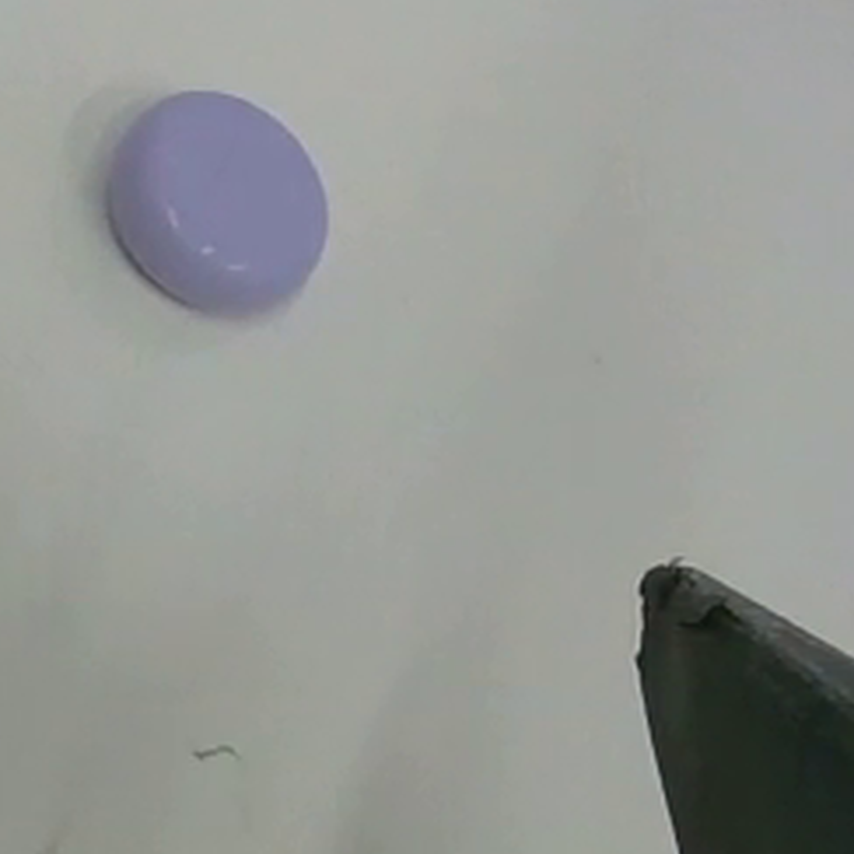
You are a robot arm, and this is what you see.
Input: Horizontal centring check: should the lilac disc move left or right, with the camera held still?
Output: right
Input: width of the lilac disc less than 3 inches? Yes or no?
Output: yes
